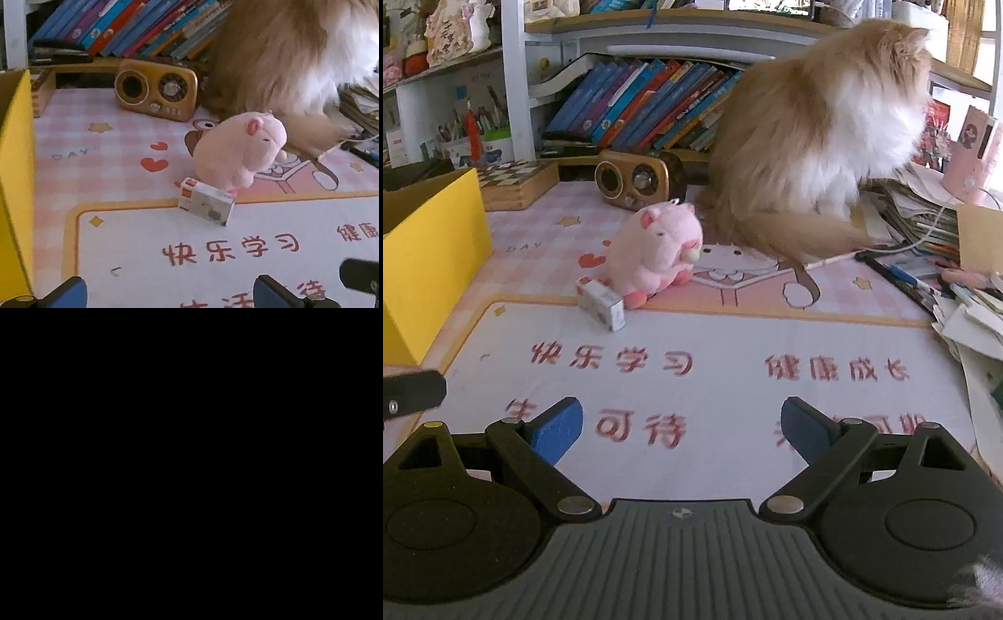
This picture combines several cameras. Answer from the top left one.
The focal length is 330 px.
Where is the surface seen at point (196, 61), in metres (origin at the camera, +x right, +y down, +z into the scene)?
(0.017, -0.205, 0.712)

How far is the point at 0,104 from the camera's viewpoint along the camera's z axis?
0.32 metres

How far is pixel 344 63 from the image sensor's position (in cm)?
49.0

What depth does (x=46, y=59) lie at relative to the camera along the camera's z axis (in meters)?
0.60

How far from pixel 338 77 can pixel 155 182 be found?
0.36 meters

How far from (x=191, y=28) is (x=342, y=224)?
0.52m

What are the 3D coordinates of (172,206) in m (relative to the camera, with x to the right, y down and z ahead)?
(-0.017, 0.053, 0.333)

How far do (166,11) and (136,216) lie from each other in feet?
1.65

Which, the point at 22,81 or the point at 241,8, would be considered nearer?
the point at 22,81

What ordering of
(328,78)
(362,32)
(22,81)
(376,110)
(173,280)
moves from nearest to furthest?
(173,280)
(22,81)
(362,32)
(328,78)
(376,110)

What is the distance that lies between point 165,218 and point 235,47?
1.095 feet

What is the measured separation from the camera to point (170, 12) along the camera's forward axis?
65.9 centimetres

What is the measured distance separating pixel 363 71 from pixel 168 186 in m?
0.40

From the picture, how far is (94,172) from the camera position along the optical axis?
36.7 cm

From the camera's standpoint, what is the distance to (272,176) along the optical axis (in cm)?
41.2

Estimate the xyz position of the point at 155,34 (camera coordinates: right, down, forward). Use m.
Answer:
(-0.070, -0.258, 0.677)

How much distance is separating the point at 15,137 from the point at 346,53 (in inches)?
19.00

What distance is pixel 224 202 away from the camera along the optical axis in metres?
0.30

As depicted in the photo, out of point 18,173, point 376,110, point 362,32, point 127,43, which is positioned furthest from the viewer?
point 127,43

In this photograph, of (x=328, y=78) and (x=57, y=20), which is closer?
(x=328, y=78)

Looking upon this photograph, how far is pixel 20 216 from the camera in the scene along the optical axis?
8.52 inches

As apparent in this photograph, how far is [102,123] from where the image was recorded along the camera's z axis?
48.2 cm

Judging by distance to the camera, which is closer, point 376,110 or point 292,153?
point 292,153
